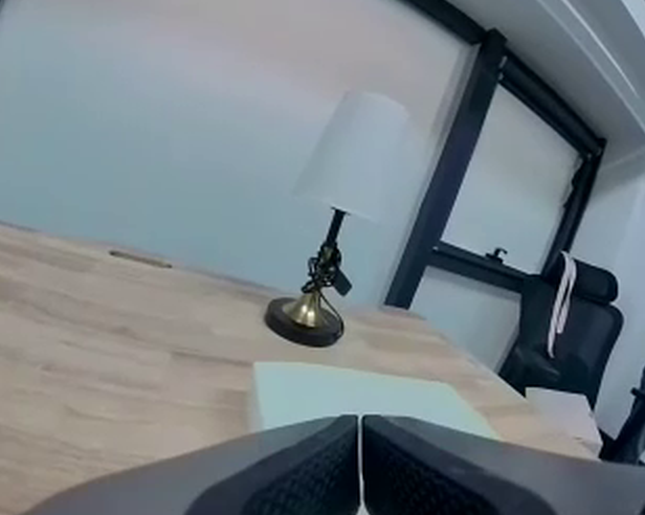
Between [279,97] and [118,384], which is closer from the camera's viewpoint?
[118,384]

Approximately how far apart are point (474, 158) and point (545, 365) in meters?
0.781

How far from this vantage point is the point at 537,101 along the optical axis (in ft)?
3.438

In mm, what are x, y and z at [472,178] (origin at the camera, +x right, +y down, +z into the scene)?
(570, -307, 1117)

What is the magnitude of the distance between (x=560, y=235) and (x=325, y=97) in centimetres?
128.5

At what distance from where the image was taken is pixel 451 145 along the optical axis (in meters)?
1.007

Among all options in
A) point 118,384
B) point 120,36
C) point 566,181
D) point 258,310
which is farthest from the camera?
point 566,181

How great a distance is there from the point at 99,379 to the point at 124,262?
30.8cm

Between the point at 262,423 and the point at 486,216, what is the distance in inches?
48.98

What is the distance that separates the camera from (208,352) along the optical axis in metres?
0.358

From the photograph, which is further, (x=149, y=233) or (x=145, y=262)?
(x=149, y=233)

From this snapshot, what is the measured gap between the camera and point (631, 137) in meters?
1.023

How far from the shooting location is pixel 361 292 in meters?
1.124

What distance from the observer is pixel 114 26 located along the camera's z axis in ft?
2.320

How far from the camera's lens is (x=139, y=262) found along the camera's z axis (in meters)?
0.530

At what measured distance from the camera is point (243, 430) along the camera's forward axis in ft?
0.856

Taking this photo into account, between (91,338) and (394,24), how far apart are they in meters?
1.155

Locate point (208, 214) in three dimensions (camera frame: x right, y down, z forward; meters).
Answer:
(-0.340, -0.128, 0.922)

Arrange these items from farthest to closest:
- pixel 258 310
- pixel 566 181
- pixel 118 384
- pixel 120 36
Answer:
pixel 566 181 > pixel 120 36 > pixel 258 310 > pixel 118 384

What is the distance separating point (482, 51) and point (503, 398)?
3.720ft

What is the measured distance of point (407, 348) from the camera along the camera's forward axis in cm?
56.0

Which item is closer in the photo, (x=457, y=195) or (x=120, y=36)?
(x=120, y=36)

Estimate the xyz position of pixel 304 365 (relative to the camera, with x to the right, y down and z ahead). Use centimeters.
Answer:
(-1.8, 10.3, 29.2)
